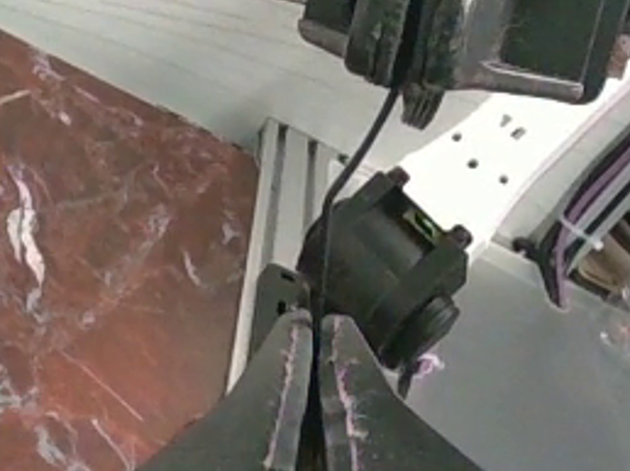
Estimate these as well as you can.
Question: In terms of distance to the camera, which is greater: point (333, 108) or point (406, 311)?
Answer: point (333, 108)

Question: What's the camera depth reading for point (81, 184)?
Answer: 62.7 centimeters

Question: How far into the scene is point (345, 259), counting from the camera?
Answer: 49.5 centimeters

